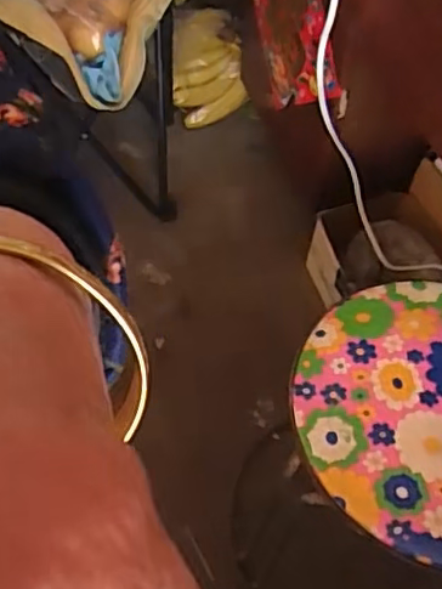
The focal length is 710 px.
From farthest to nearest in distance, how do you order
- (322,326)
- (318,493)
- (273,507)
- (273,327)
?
1. (273,327)
2. (273,507)
3. (322,326)
4. (318,493)

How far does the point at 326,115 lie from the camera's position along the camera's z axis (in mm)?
1031

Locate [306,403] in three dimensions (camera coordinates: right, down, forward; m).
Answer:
(0.076, 0.097, 0.670)

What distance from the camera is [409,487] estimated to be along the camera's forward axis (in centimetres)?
63.5

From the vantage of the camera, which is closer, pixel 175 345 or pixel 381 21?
pixel 381 21

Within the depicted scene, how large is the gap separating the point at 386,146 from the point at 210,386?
0.467 m

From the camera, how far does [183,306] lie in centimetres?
123.3

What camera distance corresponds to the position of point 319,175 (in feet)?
4.066

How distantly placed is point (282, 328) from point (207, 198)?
0.305m

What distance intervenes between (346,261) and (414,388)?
466 mm

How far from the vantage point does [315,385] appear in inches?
26.73

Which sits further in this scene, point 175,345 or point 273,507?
point 175,345

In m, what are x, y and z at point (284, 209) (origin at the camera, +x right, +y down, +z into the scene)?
(0.110, -0.154, 1.252)

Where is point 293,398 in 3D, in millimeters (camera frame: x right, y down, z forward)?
(64, 94, 672)

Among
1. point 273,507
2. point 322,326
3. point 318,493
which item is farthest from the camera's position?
point 273,507

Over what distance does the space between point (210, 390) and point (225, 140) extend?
1.746 ft

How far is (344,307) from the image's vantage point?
72.7 centimetres

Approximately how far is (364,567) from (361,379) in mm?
382

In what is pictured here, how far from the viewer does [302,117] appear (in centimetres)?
138.7

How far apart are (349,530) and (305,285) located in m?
0.386

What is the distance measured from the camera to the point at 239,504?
104.2 centimetres

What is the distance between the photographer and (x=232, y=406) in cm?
113.4

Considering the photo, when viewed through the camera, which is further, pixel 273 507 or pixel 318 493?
pixel 273 507
